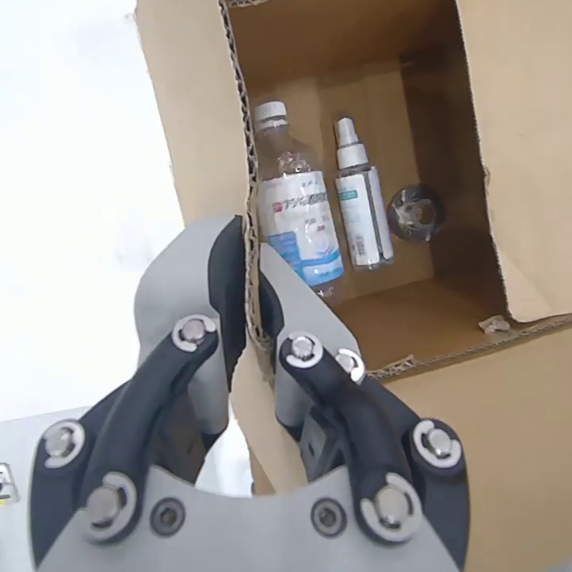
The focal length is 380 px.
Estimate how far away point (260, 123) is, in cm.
32.4
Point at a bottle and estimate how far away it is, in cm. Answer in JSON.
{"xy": [360, 195], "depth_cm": 34.3}
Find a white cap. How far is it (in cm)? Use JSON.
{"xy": [349, 149], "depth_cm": 34.6}
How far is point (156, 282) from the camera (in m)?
0.104
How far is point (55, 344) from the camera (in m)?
0.352
